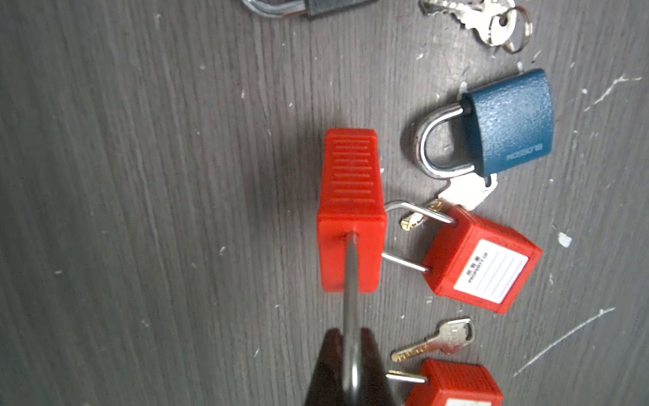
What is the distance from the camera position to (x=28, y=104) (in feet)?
0.392

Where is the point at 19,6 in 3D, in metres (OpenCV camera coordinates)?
(-0.106, -0.064, 0.107)

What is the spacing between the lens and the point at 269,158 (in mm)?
134

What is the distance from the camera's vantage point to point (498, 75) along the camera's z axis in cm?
12.7

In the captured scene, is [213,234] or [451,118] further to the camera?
[213,234]

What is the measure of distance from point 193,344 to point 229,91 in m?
0.124

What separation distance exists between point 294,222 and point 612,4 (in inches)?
6.86

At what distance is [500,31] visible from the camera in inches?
4.66

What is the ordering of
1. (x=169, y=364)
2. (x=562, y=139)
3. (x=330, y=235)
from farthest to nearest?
1. (x=169, y=364)
2. (x=562, y=139)
3. (x=330, y=235)

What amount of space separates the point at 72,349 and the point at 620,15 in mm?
301

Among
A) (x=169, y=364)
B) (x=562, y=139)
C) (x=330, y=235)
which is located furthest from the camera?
(x=169, y=364)

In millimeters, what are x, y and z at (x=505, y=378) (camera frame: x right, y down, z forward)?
(123, 110, 202)

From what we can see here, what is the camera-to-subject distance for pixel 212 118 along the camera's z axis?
0.126 metres

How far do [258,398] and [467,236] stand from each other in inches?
5.81

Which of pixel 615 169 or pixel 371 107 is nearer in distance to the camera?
pixel 371 107

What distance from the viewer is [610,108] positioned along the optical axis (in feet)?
0.450

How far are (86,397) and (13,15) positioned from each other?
0.554ft

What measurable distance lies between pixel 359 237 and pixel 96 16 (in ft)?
0.395

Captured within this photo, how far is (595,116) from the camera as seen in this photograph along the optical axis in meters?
0.138

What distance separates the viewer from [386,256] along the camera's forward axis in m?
0.150

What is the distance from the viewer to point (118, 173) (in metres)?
0.131

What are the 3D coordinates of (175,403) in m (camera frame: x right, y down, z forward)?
(-0.081, 0.102, 0.181)

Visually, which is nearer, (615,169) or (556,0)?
(556,0)
